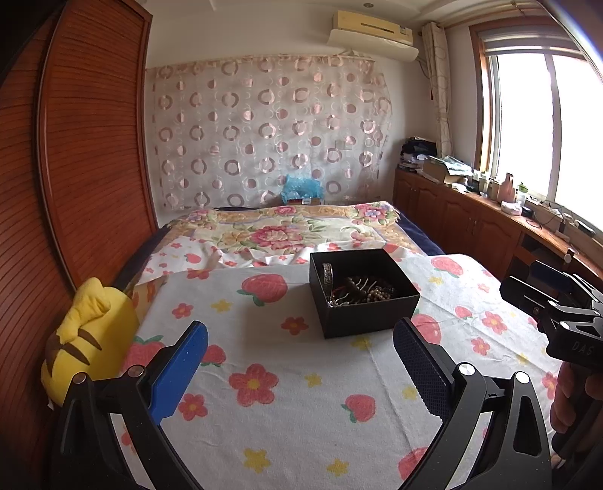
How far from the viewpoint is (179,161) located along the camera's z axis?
181.0 centimetres

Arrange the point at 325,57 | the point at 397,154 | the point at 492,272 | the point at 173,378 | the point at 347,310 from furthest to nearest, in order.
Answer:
the point at 397,154 → the point at 325,57 → the point at 492,272 → the point at 347,310 → the point at 173,378

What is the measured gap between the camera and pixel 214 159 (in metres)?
1.868

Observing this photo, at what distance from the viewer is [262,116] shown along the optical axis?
175.6 cm

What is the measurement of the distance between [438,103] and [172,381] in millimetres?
2459

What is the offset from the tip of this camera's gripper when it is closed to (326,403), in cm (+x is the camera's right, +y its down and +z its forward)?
(2.7, 11.9, 7.5)

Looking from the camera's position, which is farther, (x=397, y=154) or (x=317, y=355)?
(x=397, y=154)

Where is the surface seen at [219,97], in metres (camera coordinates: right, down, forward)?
(-0.714, -1.390, 1.595)

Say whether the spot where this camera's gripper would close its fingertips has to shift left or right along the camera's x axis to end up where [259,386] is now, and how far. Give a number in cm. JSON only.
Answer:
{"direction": "left", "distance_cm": 4.5}

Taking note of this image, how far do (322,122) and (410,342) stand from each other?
2.170 m

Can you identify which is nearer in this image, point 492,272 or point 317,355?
point 317,355

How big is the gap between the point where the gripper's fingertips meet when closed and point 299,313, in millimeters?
201

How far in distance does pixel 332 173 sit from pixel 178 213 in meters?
1.561

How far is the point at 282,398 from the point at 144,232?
47.69 inches

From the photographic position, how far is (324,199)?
217.9cm

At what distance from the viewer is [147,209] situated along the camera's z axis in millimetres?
1080

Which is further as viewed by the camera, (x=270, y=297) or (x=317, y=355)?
(x=270, y=297)

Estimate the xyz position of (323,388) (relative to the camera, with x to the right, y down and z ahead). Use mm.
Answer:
(25, 143, 223)

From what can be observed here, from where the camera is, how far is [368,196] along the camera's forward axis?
2194 millimetres

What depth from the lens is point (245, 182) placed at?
202.4 cm

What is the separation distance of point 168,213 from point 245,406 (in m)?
2.288

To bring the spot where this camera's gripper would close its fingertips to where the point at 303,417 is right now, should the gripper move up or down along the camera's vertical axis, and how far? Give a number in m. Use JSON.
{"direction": "down", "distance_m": 0.127}

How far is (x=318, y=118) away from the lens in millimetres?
1830

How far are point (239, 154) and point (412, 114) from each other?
5.825ft

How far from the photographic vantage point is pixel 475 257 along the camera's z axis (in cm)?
124.3

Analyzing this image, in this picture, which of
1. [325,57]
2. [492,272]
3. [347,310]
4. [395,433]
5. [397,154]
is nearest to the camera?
[395,433]

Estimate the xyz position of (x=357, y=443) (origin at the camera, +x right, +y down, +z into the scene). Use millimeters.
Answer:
(54, 179, 163)
